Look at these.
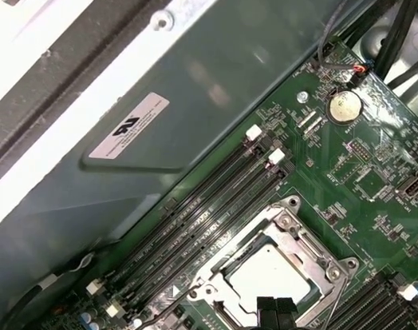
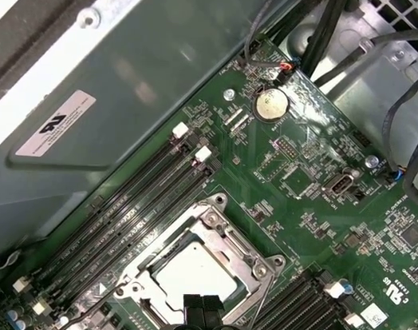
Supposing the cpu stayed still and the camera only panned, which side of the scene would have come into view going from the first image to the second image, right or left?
right
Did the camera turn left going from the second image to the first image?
yes
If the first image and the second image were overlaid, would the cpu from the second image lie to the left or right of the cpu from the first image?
left
